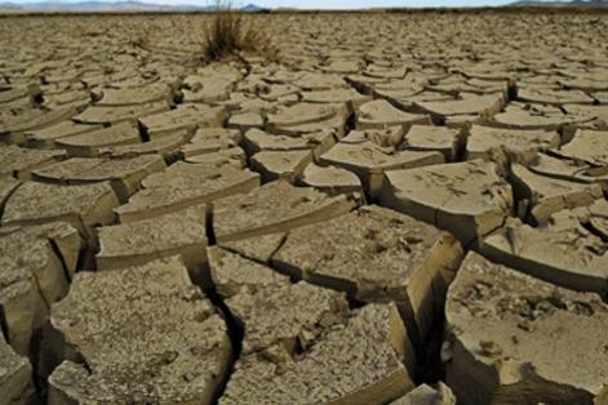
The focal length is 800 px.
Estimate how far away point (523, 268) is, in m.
1.574
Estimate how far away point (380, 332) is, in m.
1.435
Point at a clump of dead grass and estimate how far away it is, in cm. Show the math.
Position in the image: (234, 32)
Edge pixels: (207, 18), (276, 53)
Size in pixels = √((276 − 207)² + (53 − 18)²) = 77 px
Physical size ≈ 35.0 cm
Distance from the camera = focal length × physical size / size in pixels = 800 × 35.0 / 77 = 363.6 cm
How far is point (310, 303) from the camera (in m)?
1.500
